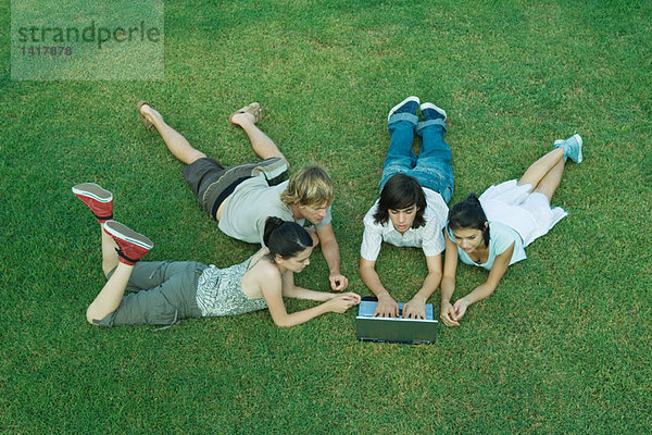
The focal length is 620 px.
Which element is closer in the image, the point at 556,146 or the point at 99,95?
the point at 556,146

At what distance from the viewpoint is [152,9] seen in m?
8.31

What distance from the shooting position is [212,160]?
5.93 meters

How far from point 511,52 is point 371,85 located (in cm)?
177

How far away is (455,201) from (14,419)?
3.94m

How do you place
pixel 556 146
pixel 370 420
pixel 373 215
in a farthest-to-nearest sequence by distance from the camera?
1. pixel 556 146
2. pixel 373 215
3. pixel 370 420

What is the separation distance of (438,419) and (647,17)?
6185mm

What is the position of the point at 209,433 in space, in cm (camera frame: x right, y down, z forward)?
(-78, 143, 410)

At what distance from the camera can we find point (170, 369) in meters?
4.45

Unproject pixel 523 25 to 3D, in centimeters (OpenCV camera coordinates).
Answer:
(246, -239, 771)

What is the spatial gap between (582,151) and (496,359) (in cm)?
266

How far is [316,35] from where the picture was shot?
25.5 ft

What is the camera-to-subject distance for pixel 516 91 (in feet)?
22.3

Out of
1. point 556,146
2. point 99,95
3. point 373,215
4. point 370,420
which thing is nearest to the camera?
point 370,420

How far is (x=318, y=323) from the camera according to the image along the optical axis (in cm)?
472

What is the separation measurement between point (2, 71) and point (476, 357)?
646cm

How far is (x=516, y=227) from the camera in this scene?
4945 millimetres

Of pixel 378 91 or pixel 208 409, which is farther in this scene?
pixel 378 91

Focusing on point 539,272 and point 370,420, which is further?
point 539,272

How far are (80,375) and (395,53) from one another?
504cm

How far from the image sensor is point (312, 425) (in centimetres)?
412

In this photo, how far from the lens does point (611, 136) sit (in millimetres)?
6191

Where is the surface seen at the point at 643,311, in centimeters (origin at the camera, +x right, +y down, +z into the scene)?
(239, 71, 464)
